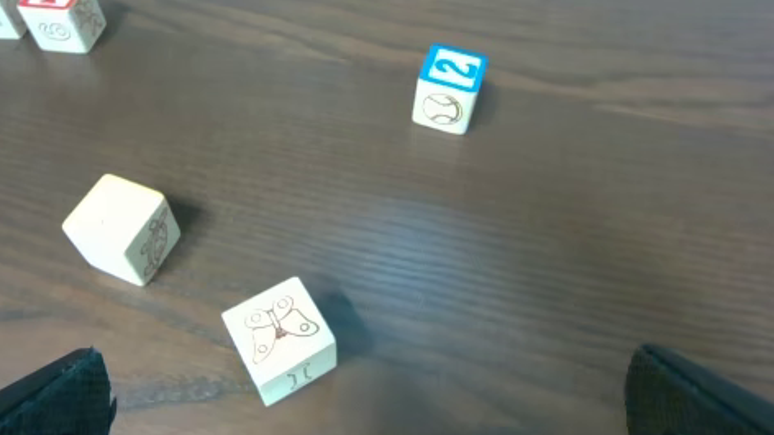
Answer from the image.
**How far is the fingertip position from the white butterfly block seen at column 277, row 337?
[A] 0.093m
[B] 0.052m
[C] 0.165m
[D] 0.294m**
A

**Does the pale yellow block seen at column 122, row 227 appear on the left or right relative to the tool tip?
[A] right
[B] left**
B

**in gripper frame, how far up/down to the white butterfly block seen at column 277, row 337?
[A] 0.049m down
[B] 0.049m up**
A

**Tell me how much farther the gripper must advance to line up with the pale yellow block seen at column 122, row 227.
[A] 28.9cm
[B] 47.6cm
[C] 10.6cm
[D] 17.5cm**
C

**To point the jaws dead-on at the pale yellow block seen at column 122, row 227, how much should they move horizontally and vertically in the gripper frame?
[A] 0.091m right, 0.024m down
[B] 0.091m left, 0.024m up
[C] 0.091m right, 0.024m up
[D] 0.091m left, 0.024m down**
D

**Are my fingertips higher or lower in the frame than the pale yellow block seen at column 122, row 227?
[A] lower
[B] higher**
A

